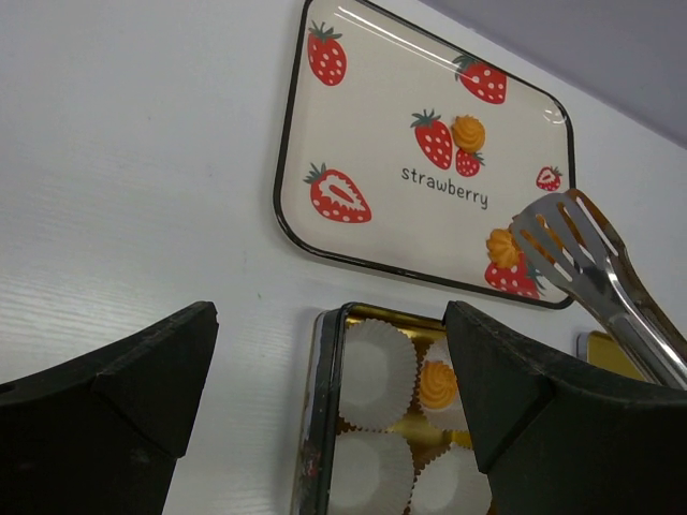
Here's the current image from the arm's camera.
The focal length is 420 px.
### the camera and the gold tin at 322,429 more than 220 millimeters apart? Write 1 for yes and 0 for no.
1

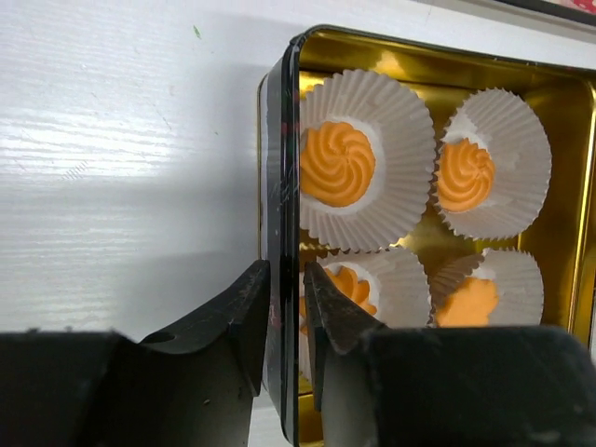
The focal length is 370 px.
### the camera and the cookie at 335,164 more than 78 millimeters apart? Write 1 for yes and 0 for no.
1

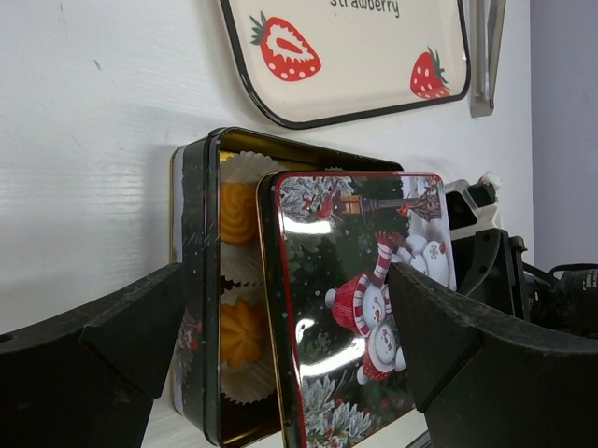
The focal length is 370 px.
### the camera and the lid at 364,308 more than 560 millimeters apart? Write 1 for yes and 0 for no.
0

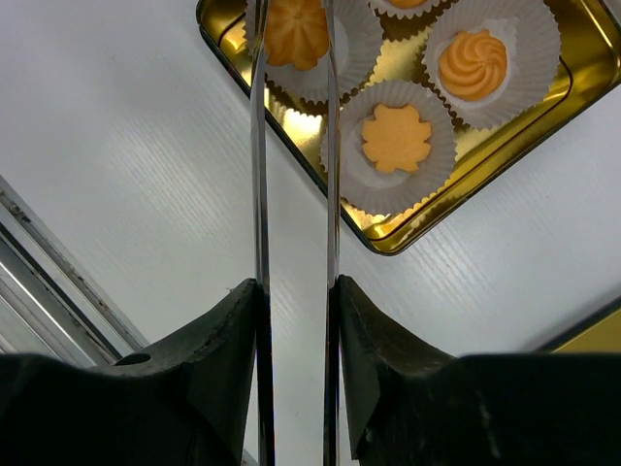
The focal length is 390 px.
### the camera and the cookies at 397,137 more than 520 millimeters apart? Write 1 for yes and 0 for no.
0

